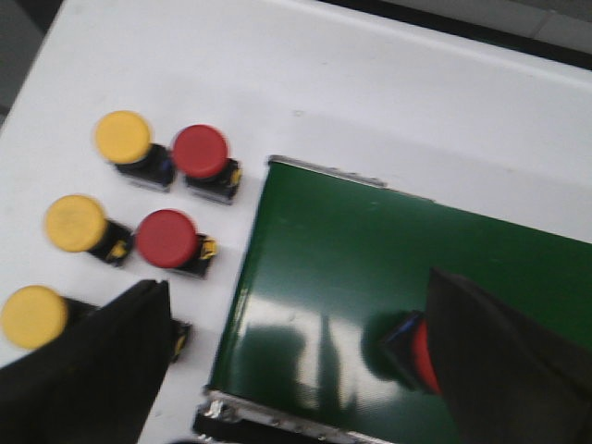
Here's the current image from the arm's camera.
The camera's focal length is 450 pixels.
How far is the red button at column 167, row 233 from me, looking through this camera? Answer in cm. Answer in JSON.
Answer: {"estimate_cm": 27.9}
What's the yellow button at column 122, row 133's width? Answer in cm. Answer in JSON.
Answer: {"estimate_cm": 3.5}
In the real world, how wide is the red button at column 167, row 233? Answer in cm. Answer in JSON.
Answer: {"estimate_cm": 3.8}
